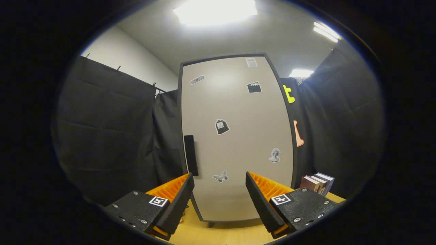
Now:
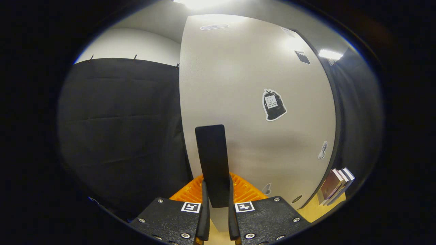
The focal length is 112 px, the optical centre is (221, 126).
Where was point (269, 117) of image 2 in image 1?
[218, 133]
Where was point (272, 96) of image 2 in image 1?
[221, 122]
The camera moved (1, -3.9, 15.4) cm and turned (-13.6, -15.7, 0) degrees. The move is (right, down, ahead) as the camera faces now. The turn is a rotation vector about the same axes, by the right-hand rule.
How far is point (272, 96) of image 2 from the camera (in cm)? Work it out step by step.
Same point in image 1: (221, 122)
Lens distortion: too large to triangulate
Depth ≈ 14.2 cm
